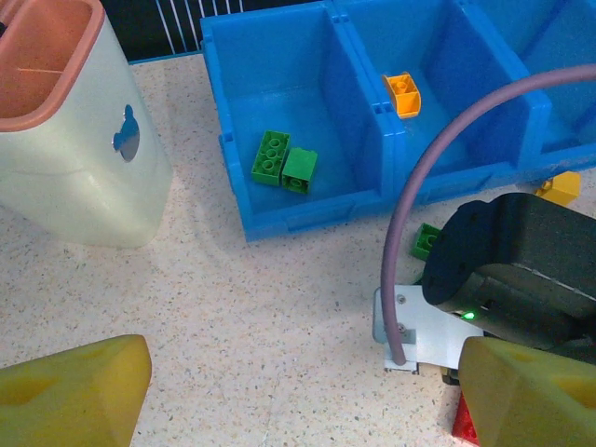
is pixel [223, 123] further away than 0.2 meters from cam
Yes.
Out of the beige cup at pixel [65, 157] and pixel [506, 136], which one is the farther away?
Pixel [506, 136].
